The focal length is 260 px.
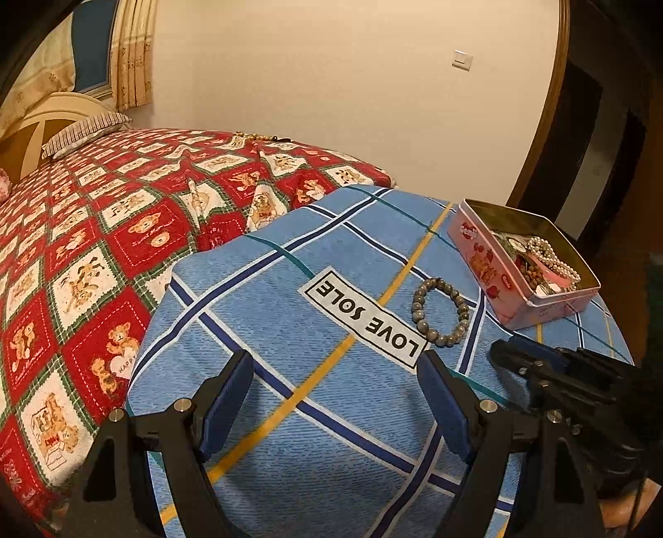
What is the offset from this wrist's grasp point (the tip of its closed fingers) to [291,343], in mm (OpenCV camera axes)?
(-25, 0, 17)

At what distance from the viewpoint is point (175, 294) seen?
0.145 meters

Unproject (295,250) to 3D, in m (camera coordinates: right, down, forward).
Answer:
(-0.030, -0.027, 0.195)

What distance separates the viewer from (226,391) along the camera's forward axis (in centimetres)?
8.2

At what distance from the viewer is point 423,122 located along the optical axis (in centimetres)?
102.3

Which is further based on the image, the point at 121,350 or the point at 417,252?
the point at 417,252

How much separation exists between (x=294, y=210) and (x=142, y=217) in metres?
0.182

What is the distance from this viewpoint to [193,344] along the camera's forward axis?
5.10 inches

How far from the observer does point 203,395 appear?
0.252ft

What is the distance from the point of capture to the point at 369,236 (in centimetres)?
23.9

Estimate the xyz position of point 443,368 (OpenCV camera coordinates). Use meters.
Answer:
(0.046, 0.035, 0.096)

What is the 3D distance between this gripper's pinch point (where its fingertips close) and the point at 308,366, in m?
0.022

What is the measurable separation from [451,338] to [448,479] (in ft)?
0.335

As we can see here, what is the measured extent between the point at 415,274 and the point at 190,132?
804 millimetres

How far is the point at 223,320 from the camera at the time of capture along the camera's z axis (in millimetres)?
141

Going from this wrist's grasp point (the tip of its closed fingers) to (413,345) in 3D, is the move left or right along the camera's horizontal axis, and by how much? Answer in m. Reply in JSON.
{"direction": "right", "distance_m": 0.056}

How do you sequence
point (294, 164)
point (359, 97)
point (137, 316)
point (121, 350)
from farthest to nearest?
point (359, 97) > point (294, 164) > point (137, 316) > point (121, 350)

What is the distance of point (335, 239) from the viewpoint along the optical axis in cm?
22.0

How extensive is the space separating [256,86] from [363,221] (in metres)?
1.656

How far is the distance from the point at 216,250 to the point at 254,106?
1.701 meters

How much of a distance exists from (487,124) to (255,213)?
1.228 m

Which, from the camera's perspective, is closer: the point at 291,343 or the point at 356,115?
the point at 291,343

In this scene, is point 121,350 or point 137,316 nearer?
point 121,350

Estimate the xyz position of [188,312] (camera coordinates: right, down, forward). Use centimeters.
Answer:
(-9.0, 1.7, 13.9)

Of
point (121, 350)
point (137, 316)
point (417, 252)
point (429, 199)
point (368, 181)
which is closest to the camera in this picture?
point (121, 350)

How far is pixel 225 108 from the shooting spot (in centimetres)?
141.6

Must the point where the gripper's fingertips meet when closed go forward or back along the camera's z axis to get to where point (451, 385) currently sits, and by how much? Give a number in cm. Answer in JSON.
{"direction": "back", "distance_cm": 4.6}
